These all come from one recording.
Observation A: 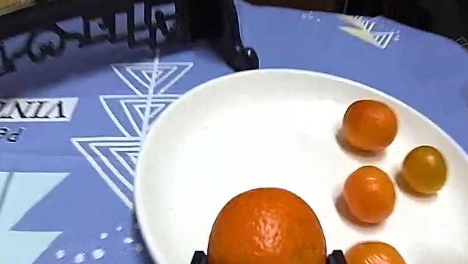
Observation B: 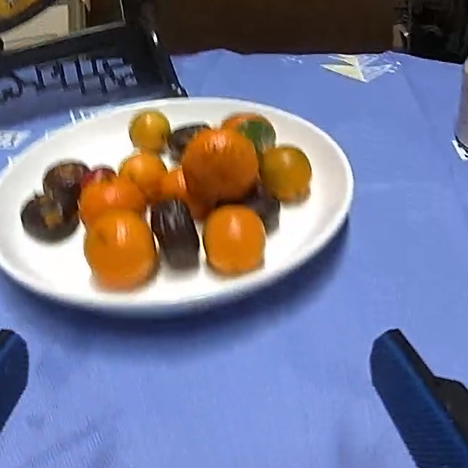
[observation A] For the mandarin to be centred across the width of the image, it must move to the left.
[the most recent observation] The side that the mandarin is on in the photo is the left.
